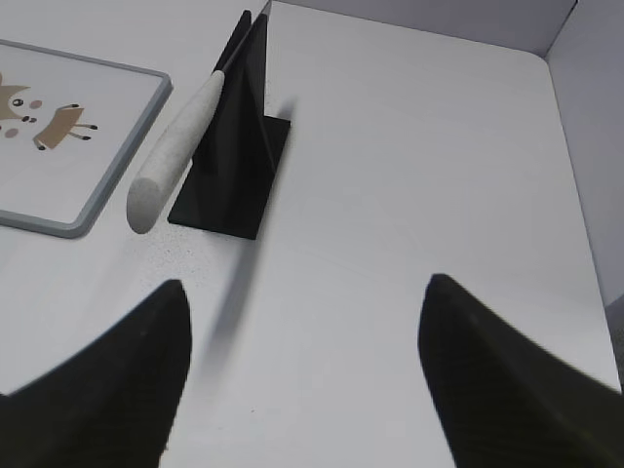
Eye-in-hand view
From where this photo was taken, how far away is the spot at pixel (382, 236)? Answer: 43.0 cm.
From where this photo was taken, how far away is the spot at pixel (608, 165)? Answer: 45.2 cm.
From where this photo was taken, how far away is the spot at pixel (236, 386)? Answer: 33.7 cm.
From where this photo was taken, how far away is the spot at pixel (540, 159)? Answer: 51.6 cm.
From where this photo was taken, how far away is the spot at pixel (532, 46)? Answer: 64.8 cm.
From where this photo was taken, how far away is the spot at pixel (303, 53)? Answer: 58.8 cm.
